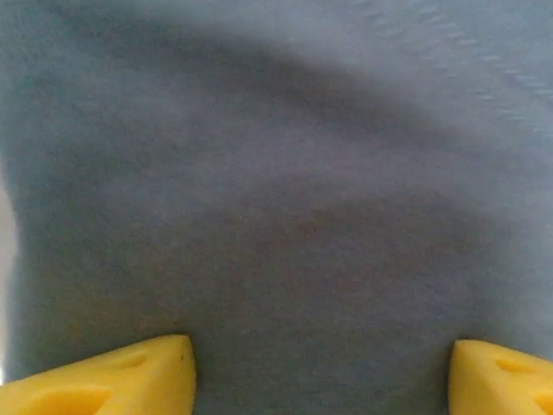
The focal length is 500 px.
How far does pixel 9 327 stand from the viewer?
0.335ft

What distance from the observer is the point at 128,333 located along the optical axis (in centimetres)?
9.8

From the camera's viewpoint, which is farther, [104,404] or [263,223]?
[263,223]

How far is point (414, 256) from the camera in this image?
97 millimetres

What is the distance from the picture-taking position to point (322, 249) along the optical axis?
0.319 ft

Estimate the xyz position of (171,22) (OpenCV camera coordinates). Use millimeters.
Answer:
(-20, -35, 92)

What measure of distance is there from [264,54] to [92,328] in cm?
6.1

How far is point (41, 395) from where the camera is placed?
0.244 feet

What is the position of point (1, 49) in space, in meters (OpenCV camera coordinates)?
(-0.052, -0.030, 0.097)

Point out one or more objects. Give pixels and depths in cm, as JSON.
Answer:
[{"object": "cloth", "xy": [338, 128], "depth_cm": 9.4}]

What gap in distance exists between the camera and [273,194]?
9.6 cm

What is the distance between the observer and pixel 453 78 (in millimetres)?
94

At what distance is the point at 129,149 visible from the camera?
0.10 meters

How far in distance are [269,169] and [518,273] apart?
55 mm

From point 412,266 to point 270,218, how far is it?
29 millimetres

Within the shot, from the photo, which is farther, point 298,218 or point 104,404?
point 298,218

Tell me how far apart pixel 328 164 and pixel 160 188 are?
0.03m
